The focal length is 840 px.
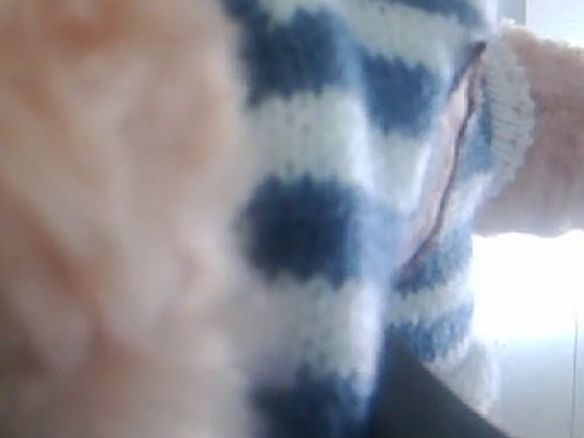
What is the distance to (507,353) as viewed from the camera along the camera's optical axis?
66.9 cm

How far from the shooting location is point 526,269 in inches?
28.08

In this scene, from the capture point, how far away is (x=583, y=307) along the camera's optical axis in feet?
3.052

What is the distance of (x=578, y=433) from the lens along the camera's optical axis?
0.921 m

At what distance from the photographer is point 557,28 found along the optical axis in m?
0.788

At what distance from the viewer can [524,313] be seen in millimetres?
711

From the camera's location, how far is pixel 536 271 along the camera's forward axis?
0.742 meters

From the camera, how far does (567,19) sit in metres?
0.825

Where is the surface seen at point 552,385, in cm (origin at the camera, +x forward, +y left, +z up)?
(80.7, -23.7, -15.1)

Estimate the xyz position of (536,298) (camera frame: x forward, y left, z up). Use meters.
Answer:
(0.745, -0.208, -0.067)

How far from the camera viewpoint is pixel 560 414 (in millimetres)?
841
